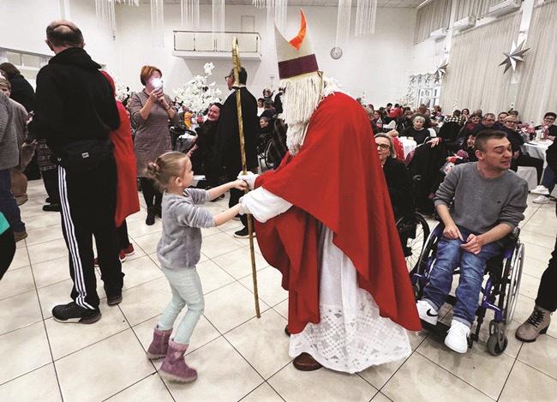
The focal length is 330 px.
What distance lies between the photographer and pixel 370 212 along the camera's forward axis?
1466 mm

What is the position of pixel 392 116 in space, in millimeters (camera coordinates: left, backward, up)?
(-3317, -9469, 2460)

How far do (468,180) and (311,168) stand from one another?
1181 mm

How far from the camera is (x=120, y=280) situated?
2.23 meters

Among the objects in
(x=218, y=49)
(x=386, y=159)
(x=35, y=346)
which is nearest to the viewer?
(x=35, y=346)

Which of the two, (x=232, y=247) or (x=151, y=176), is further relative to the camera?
(x=232, y=247)

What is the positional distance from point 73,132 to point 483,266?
2378 mm

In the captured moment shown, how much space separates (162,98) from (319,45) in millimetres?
11543

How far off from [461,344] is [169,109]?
3.05m

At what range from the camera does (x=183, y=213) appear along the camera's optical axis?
140cm

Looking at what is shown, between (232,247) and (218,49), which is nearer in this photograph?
(232,247)

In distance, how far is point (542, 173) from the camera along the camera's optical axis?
209 inches

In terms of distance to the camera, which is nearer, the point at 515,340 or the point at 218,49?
the point at 515,340

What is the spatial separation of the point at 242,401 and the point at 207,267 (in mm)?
1351

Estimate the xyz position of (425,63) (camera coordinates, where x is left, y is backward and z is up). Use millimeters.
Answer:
(-5312, -11805, 4956)

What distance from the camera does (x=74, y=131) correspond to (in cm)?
176

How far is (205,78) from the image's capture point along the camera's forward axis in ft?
19.8

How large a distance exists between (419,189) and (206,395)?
11.5 feet

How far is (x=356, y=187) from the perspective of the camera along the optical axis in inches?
53.7

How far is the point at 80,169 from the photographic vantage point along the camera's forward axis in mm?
1786

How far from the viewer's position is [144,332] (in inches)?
76.8

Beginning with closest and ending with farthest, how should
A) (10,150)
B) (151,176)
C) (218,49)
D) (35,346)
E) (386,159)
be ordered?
(151,176), (35,346), (386,159), (10,150), (218,49)

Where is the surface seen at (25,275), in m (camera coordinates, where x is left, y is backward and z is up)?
(1.96, -2.52, -0.58)
